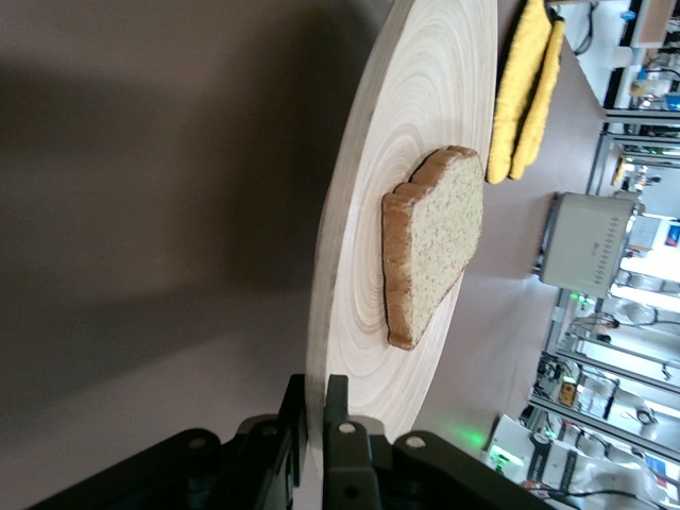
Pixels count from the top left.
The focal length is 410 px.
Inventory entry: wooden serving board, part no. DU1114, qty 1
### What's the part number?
DU1114

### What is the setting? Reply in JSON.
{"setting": "robotics lab or workshop"}

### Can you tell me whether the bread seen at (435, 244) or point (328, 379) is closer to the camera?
Point (328, 379).

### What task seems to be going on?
Gripping or moving a wooden board

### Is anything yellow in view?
Yes, there is a yellow item that looks like gloves or mitts.

